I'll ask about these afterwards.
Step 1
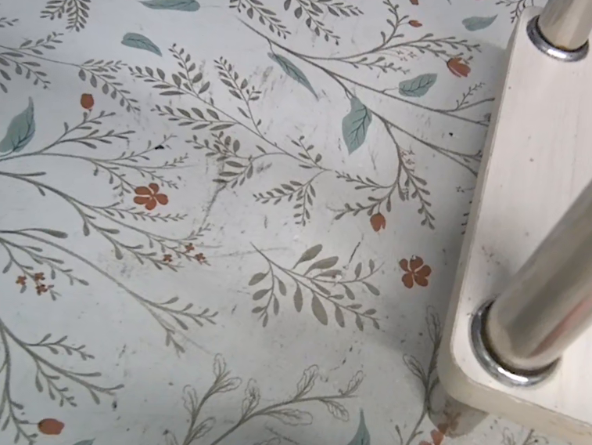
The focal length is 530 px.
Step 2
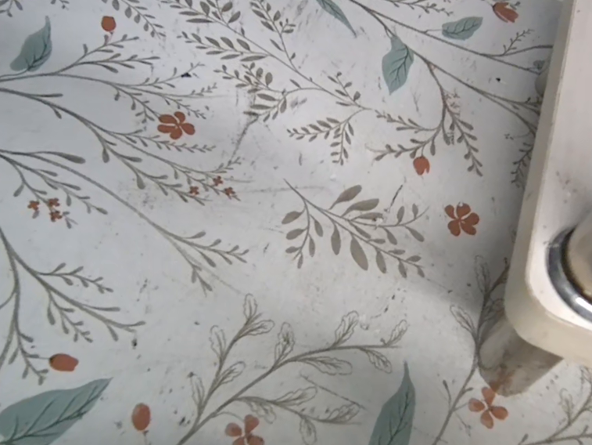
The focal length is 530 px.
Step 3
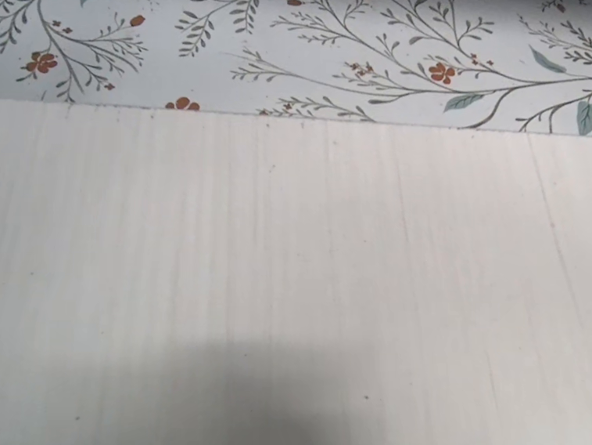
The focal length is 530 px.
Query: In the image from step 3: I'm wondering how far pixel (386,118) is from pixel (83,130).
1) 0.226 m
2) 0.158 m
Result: 2) 0.158 m
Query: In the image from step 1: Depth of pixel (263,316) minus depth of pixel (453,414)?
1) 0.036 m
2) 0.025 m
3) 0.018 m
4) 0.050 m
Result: 1) 0.036 m
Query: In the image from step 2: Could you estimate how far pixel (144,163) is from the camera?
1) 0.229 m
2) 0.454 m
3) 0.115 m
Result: 1) 0.229 m
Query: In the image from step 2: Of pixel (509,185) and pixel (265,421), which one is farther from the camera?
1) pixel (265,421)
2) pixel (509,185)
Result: 2) pixel (509,185)
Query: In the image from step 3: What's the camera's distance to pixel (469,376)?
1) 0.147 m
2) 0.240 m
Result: 1) 0.147 m
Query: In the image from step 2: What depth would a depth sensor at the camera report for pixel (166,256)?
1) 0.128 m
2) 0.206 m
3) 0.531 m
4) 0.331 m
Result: 2) 0.206 m
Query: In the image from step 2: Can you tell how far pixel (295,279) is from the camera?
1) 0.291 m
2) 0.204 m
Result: 2) 0.204 m
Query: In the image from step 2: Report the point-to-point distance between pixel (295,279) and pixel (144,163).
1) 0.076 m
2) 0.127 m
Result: 1) 0.076 m
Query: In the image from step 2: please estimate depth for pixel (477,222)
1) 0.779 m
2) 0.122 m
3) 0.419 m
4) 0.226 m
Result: 4) 0.226 m
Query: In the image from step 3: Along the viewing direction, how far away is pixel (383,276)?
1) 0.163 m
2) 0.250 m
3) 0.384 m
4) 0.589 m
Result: 1) 0.163 m
